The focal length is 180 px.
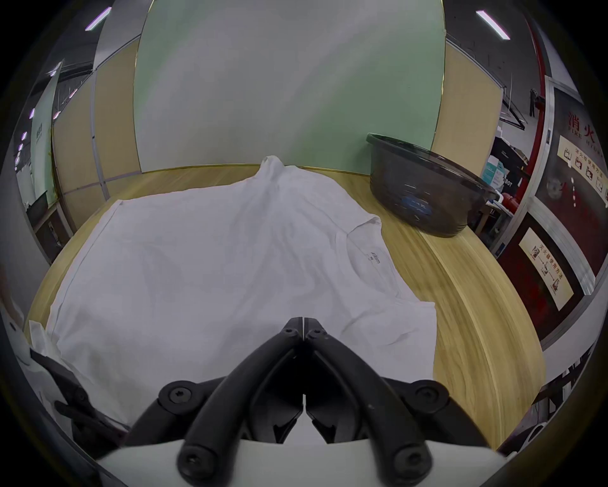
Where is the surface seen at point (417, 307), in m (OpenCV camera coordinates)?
(0.146, 0.081, 0.193)

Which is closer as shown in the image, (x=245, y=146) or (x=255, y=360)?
(x=255, y=360)

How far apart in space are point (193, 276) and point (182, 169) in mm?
542

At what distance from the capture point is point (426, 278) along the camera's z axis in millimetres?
244

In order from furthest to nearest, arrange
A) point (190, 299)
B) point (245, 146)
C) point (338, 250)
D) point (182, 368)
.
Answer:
point (245, 146), point (338, 250), point (190, 299), point (182, 368)

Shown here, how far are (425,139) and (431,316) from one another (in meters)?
0.60

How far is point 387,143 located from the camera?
11.50 inches

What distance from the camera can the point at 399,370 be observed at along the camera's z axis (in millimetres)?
136

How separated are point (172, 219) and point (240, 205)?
0.14 m

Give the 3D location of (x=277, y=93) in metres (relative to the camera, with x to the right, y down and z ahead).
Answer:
(-0.079, -0.447, 0.412)

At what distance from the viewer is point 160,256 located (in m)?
0.22

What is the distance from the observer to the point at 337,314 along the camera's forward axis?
0.623ft

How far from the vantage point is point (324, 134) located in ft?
1.62

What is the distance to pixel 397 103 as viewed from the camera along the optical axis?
408 mm

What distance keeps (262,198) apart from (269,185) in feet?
0.20

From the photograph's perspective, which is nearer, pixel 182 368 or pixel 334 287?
pixel 182 368

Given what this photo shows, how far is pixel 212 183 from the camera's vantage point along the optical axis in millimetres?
439

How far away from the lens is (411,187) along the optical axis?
305mm

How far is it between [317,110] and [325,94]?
2.32 inches

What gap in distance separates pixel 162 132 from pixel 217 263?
635 millimetres

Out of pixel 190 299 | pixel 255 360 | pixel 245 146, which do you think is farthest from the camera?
pixel 245 146

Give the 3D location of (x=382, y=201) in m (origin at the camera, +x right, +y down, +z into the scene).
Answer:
(0.190, -0.102, 0.402)

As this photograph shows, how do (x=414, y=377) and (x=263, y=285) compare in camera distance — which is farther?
(x=263, y=285)
